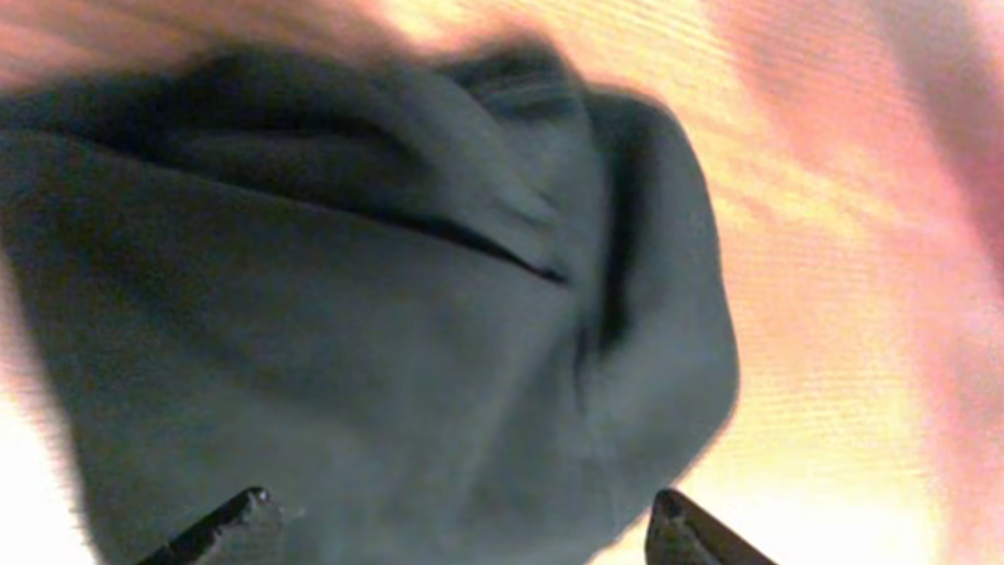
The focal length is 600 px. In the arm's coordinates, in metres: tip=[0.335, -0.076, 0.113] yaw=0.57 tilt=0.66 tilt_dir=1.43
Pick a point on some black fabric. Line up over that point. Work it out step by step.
Black fabric: at (366, 269)
Going straight down, the gripper lands at: (293, 413)
Gap right in the image ~ 0.025 m
Gap up in the image ~ 0.050 m
Image right, in the arm's axes = (cos(yaw), sin(yaw)) = (cos(0.57), sin(0.57)) = (0.842, 0.540)
Image up, in the arm's axes = (-sin(yaw), cos(yaw)) = (-0.540, 0.842)
Move = gap right * image right + gap up * image up = 0.025 * (0.842, 0.540) + 0.050 * (-0.540, 0.842) = (-0.006, 0.056) m
Goal = tip + move = (0.335, -0.076) + (-0.006, 0.056) = (0.329, -0.020) m
Length of the move = sqrt((-0.006)**2 + 0.056**2) = 0.056 m
Already lined up (within 0.02 m)? 0.056 >= 0.02, so no
